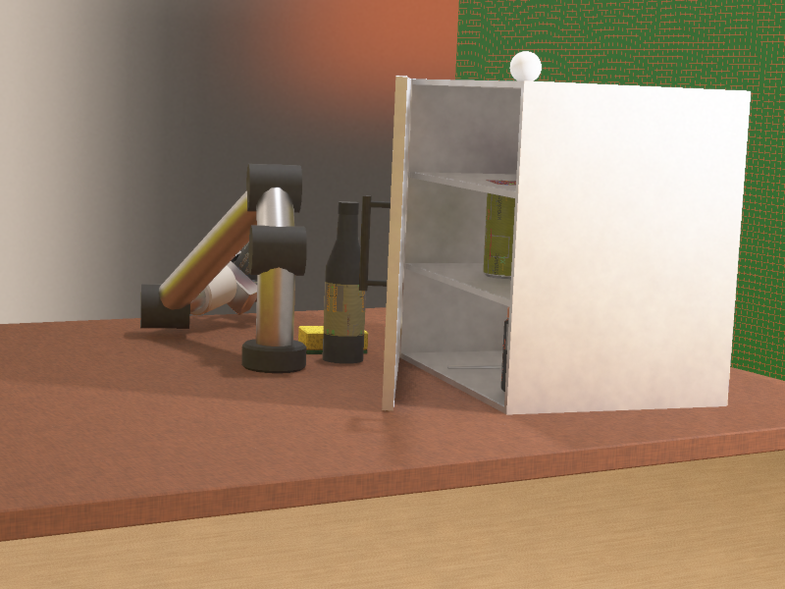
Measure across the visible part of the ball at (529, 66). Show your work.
Real size: about 4.1 cm
Edges: (510, 66), (541, 66)
Size in pixels = 541 - 510 = 31 px
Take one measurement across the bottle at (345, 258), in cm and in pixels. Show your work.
Real size: about 23.2 cm
Edges: (342, 362), (348, 201)
Size in pixels = sqrt((348 - 342)^2 + (362 - 201)^2) = 161 px
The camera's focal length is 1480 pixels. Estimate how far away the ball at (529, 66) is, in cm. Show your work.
Distance = focal length * real size / size in pixels = 1480 * 4.1 / 31 = 195.7 cm
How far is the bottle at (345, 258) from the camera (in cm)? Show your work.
Distance = focal length * real size / size in pixels = 1480 * 23.2 / 161 = 213.3 cm
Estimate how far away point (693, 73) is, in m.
6.207
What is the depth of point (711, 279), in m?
1.913
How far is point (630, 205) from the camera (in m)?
1.857
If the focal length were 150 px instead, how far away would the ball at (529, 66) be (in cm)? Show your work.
Distance = focal length * real size / size in pixels = 150 * 4.1 / 31 = 19.8 cm
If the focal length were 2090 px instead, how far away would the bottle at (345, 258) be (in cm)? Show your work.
Distance = focal length * real size / size in pixels = 2090 * 23.2 / 161 = 301.2 cm
